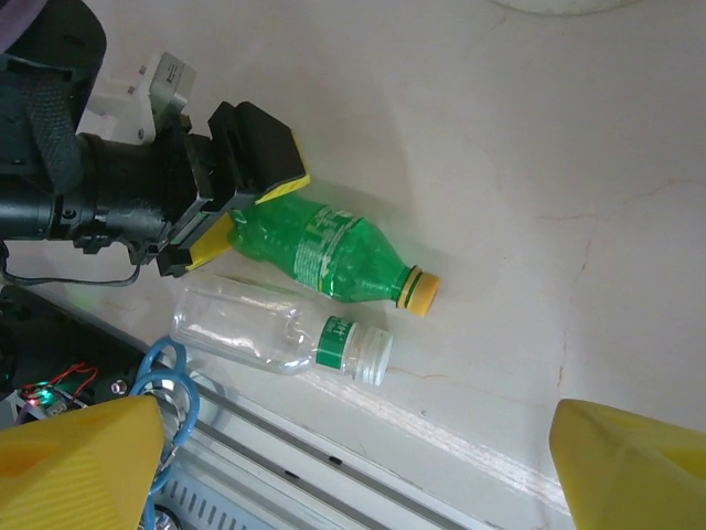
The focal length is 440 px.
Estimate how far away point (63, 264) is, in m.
0.45
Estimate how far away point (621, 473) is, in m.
0.07
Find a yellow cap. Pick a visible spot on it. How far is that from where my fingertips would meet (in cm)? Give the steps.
Where the fingertips would meet: at (357, 420), depth ≈ 9.4 cm
Yellow cap: at (419, 289), depth ≈ 29.2 cm
Forward = object depth - fingertip depth = 29.2 - 9.4 = 19.8 cm
Right of the fingertips ≈ 4.5 cm
Down from the fingertips ≈ -1.7 cm
Distance = √(forward² + right² + down²) = √(19.8² + 4.5² + (-1.7)²) = 20.4 cm
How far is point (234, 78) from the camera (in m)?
0.39
